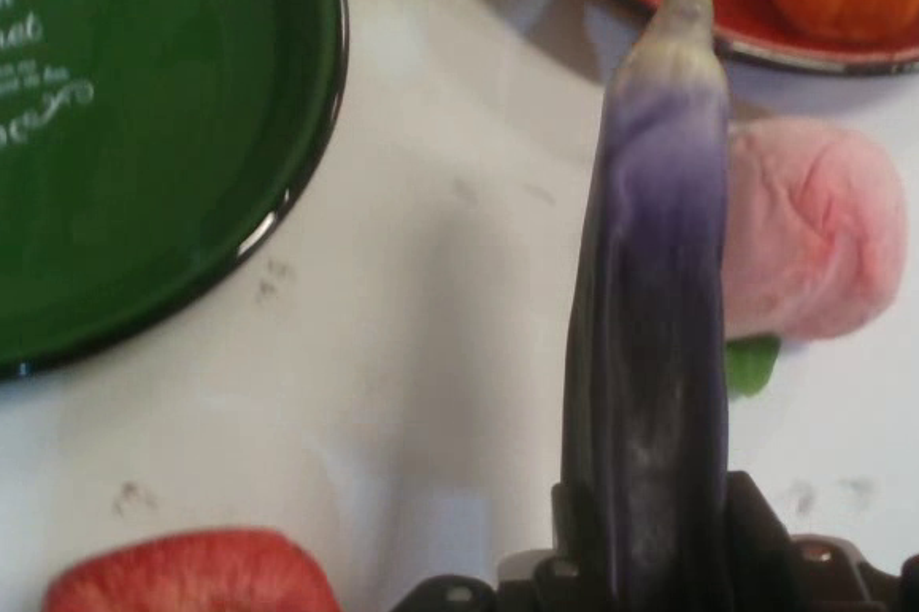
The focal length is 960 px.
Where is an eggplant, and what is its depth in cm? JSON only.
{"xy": [643, 376], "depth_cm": 17.2}
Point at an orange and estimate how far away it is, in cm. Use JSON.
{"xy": [848, 16], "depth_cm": 34.8}
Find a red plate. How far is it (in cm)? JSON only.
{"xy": [753, 30], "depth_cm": 35.0}
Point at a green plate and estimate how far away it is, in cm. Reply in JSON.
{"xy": [153, 126], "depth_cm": 29.2}
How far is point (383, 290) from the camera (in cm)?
29.6
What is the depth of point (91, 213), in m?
0.28
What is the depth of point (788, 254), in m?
0.27
